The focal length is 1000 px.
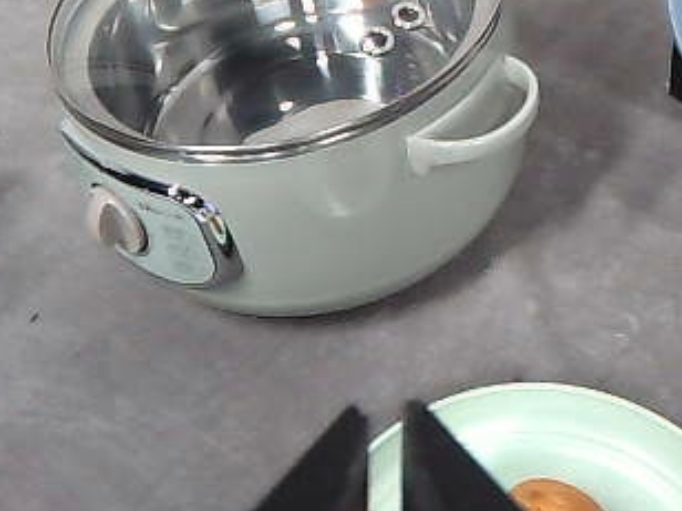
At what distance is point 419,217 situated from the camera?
0.482m

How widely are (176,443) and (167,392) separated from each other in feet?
0.102

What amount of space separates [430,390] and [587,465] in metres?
0.087

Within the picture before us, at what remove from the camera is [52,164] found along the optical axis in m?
0.664

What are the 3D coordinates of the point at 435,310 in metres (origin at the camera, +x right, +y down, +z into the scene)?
(0.050, 0.030, 0.534)

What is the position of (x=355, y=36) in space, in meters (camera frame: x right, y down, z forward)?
(0.009, -0.132, 0.596)

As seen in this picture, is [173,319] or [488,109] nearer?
[488,109]

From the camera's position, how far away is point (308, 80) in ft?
2.001

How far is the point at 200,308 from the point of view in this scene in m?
0.564

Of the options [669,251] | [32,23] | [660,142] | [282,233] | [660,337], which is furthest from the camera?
[32,23]

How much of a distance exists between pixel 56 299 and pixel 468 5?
11.30 inches

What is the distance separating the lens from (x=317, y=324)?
54.3 cm

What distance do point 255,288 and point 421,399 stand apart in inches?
3.91

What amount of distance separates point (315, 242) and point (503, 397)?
11.4cm

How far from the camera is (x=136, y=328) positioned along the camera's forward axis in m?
0.563

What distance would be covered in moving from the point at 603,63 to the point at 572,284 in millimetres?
182

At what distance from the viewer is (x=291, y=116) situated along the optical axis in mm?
612

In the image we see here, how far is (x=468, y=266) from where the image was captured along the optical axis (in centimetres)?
54.9

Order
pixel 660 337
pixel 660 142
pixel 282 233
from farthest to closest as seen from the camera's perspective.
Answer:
pixel 660 142, pixel 660 337, pixel 282 233

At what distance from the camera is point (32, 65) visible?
742 millimetres

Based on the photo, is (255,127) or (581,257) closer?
(581,257)

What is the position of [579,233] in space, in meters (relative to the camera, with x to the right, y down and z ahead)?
(0.132, -0.012, 0.550)

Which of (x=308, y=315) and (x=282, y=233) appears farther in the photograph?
(x=308, y=315)
